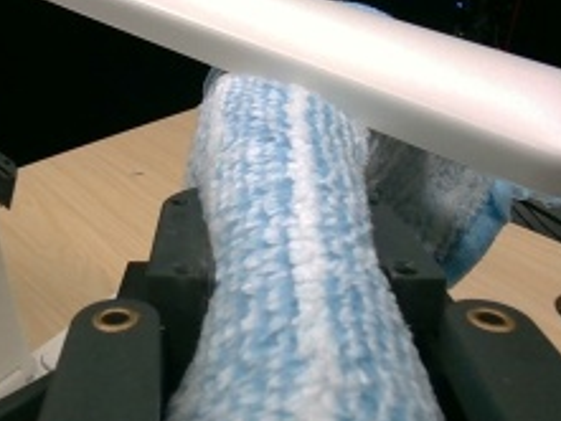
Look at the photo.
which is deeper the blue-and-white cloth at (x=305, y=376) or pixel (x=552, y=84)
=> pixel (x=552, y=84)
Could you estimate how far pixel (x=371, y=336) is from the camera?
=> 0.067 m
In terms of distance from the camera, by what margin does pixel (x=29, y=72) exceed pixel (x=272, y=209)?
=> 1.205 m
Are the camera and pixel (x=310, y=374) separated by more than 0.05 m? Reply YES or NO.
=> YES
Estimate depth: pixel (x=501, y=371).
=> 0.067 m
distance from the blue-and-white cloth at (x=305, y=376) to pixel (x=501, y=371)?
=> 0.023 m
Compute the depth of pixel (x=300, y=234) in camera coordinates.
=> 0.076 m
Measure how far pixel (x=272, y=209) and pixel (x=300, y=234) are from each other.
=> 0.006 m
